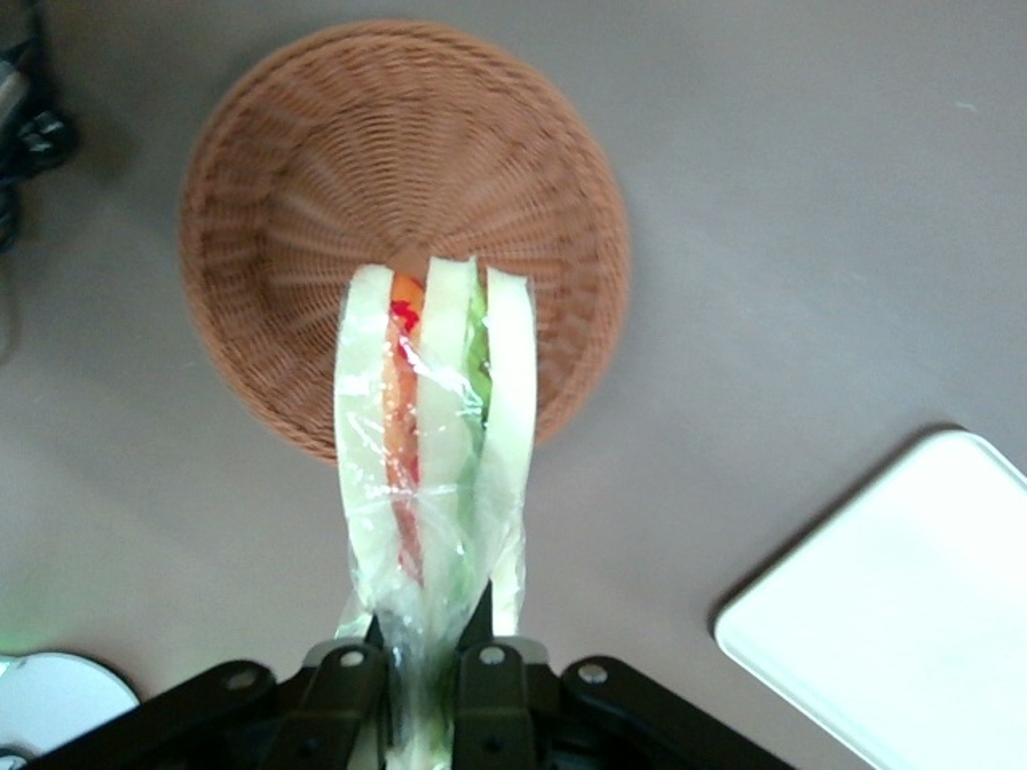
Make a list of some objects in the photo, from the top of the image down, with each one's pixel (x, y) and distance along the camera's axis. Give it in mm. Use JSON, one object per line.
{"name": "brown wicker basket", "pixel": [398, 145], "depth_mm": 416}
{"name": "white rectangular tray", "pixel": [897, 624], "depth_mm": 522}
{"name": "white round object", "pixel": [47, 700], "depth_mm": 590}

